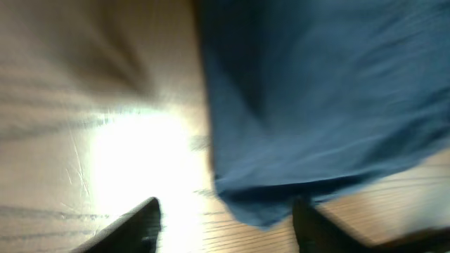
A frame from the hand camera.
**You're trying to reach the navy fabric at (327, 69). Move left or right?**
right

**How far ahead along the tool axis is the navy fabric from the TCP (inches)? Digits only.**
3.8

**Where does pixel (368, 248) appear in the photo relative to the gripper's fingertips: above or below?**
below

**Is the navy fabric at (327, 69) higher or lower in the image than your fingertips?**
higher

